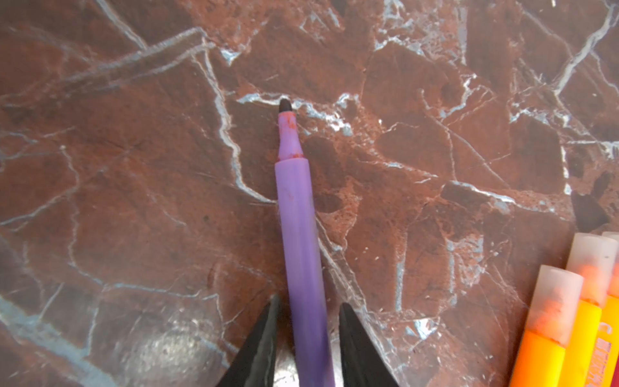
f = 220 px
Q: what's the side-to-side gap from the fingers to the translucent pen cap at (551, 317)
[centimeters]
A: 12.6 cm right
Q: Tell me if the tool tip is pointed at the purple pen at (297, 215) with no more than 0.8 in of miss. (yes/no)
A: no
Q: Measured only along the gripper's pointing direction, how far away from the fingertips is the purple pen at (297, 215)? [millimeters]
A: 13 mm
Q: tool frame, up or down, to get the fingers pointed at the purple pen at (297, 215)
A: up
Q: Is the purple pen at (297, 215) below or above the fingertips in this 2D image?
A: above
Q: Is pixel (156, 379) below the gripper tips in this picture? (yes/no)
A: yes
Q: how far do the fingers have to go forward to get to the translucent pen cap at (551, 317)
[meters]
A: 0.010 m
